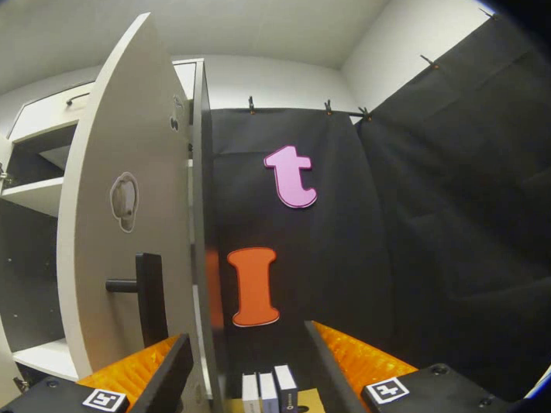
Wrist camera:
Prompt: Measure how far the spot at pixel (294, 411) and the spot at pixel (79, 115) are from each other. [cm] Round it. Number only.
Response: 90

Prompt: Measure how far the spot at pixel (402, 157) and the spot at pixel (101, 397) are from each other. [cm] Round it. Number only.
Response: 114

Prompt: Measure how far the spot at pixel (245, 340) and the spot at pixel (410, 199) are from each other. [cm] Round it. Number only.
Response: 86

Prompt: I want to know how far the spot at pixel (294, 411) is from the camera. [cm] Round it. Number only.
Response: 38

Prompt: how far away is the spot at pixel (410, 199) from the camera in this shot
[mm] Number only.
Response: 893

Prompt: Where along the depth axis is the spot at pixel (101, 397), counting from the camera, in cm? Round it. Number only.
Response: 5

